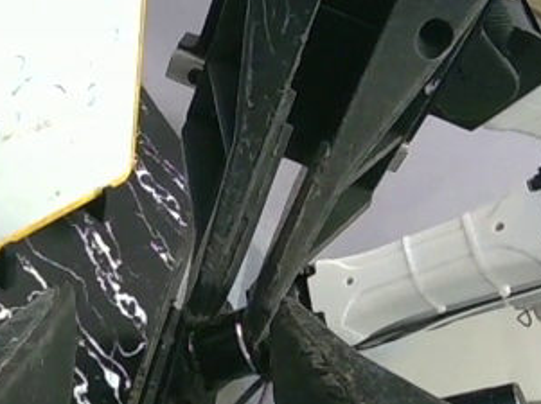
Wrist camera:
### Work out how far the spot at pixel x=390, y=151 is from the camera's viewpoint.
18.3 centimetres

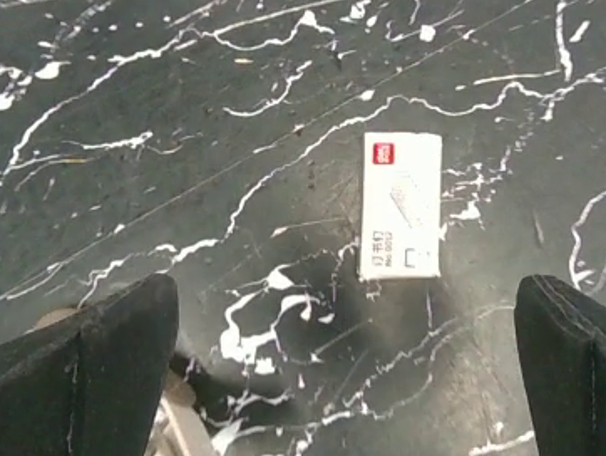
### Work out how far the spot at pixel x=278, y=336 is from the camera's viewpoint.
26.5 centimetres

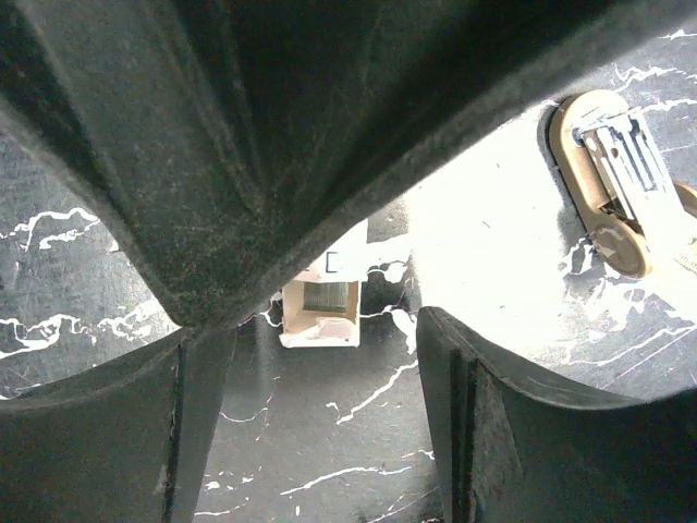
### Work out how far the spot at pixel x=31, y=333 is from the camera's viewpoint.
15.1 centimetres

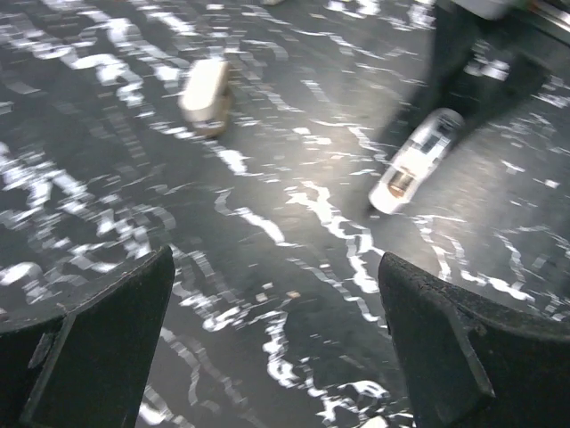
### Work out how far the spot at pixel x=27, y=348 is from the camera's viewpoint.
6.4 centimetres

